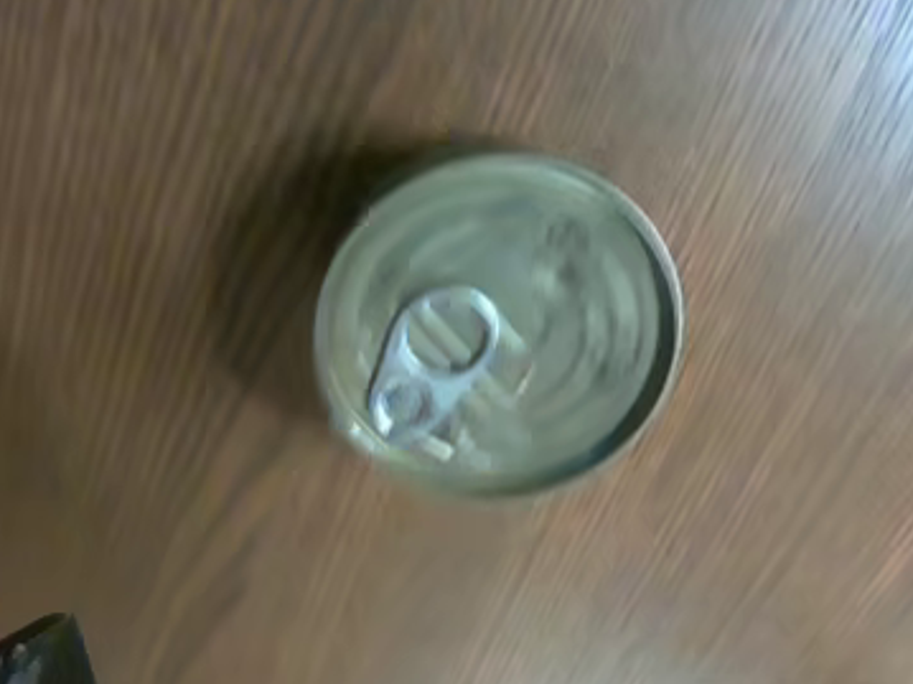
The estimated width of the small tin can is 2.9 inches.
